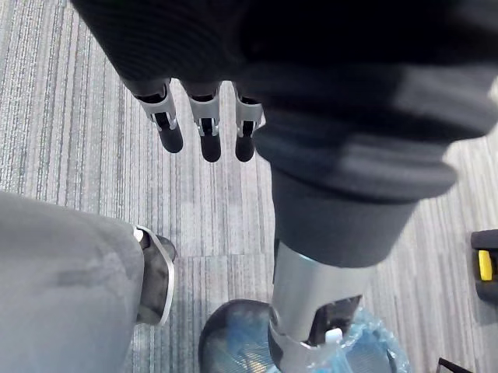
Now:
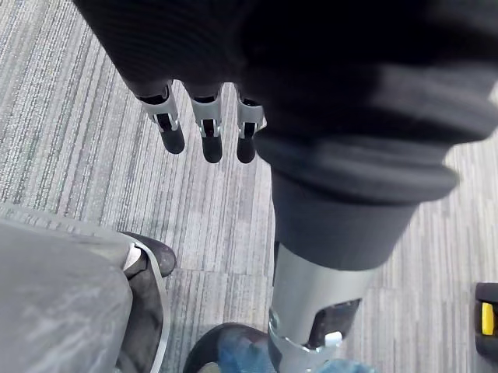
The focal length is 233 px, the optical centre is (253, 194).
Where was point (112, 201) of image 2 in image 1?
[106, 203]
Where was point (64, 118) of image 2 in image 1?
[47, 131]
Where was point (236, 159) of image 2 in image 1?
hidden
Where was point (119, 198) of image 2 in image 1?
[112, 199]
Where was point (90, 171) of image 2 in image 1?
[80, 178]
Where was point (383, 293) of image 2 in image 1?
hidden
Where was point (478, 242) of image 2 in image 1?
[469, 194]
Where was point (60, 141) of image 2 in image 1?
[46, 153]
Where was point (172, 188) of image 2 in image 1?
[161, 183]
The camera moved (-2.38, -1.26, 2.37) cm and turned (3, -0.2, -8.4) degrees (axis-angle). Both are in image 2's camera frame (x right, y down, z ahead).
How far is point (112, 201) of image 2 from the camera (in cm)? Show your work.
Match in image 1: (106, 203)
Lens distortion: small
With the camera's turn undone = (106, 203) rotated by (-3, 0.2, 8.4) degrees = (106, 194)
Parallax in y = 194 - 201 = -7 px, too small to triangulate
Estimated depth ~ 39.7 cm
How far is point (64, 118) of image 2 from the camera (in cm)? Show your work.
Match in image 1: (47, 131)
Lens distortion: small
With the camera's turn undone = (47, 131) rotated by (-3, 0.2, 8.4) degrees = (62, 115)
Parallax in y = 115 - 118 = -3 px, too small to triangulate
Estimated depth ~ 38.4 cm
